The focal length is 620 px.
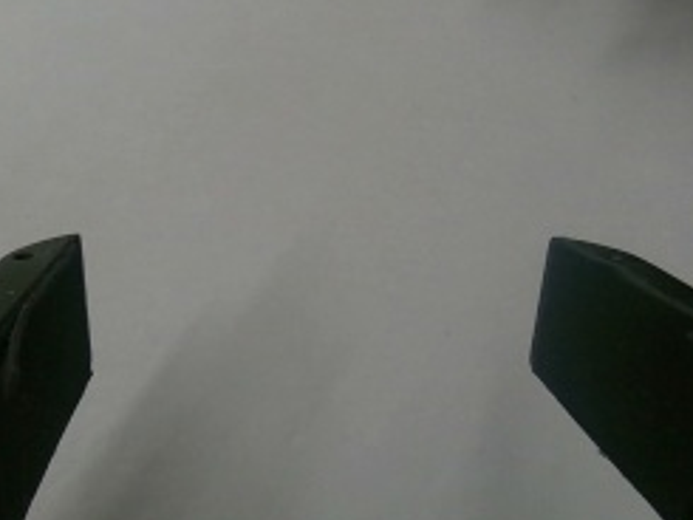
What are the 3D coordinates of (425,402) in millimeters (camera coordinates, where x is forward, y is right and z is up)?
(155, 19, -35)

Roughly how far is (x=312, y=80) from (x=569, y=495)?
0.138 metres

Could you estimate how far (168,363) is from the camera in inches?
5.52

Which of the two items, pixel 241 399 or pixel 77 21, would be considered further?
pixel 77 21

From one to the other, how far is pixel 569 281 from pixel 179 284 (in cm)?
9.1

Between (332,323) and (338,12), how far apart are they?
122mm

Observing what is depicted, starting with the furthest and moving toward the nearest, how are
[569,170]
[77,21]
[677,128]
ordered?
[677,128] > [569,170] > [77,21]

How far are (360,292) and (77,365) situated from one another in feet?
0.291

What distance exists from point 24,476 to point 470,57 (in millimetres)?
205

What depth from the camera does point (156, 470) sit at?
5.05 inches

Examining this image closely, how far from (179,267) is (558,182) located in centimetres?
12.4

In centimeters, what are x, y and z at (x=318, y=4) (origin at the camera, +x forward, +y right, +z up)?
(22.1, -1.1, 9.1)

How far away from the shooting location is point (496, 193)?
197 millimetres

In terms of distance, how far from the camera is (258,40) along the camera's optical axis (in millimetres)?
202

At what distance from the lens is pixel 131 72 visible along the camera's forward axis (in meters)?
0.180

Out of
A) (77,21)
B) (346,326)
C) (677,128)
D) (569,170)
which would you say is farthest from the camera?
(677,128)

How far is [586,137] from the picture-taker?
8.78 inches

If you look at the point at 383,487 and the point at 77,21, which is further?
the point at 77,21

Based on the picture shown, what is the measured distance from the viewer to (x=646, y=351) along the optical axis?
0.085 metres

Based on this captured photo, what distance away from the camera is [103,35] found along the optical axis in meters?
0.184

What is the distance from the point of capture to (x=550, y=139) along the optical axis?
21.7 cm

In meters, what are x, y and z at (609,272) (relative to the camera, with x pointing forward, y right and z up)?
(0.092, 0.036, -0.002)

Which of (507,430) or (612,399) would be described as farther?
(507,430)
